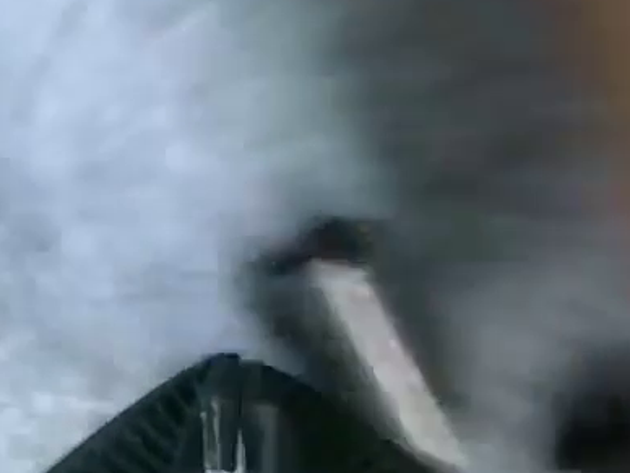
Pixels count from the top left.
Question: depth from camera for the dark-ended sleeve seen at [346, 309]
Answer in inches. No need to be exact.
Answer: Somewhere near 5 inches.

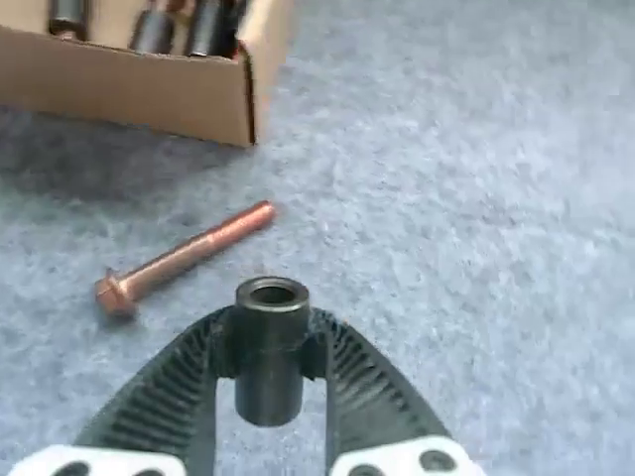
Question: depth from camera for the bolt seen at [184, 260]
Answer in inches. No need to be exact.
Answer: Somewhere near 7 inches.

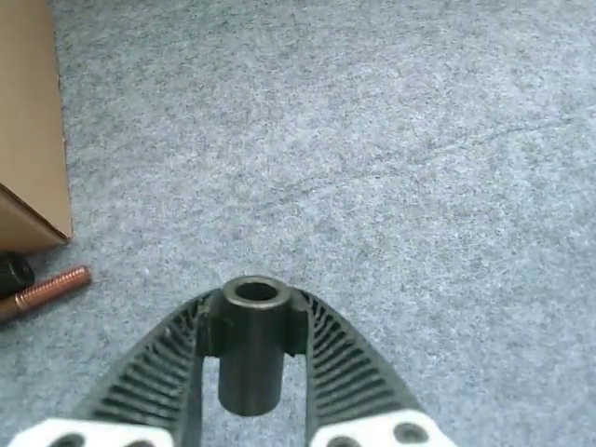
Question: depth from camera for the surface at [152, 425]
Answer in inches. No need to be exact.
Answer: Somewhere near 3 inches.

